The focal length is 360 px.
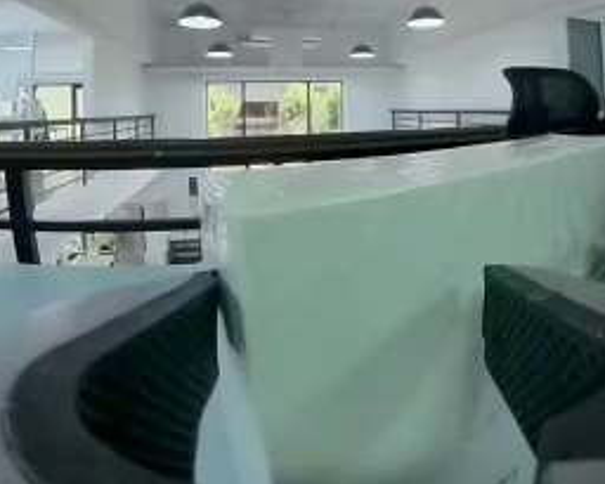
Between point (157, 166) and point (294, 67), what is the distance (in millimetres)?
5938

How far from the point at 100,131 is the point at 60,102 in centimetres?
83.0

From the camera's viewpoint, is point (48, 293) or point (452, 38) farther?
point (452, 38)

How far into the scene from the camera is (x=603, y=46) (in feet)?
11.92

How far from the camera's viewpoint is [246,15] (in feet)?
18.90

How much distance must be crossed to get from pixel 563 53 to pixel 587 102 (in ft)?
14.27

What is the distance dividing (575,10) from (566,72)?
4.06m

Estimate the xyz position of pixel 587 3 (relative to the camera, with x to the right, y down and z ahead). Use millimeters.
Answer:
(3347, -2497, 2680)

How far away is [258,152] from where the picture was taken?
0.98m

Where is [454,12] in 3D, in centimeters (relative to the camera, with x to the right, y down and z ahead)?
(263.7, -380.3, 485.4)

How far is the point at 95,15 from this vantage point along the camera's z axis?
3.81 m

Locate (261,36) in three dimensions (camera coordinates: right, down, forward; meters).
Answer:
(-0.875, -3.719, 5.858)

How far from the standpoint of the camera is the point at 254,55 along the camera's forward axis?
6249mm

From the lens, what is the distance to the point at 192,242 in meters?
8.80

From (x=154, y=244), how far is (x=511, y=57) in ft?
27.61

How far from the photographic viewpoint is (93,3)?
3.68 meters

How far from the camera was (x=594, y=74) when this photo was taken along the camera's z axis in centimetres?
375.7

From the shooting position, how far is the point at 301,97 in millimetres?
6359

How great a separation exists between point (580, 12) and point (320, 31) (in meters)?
4.64
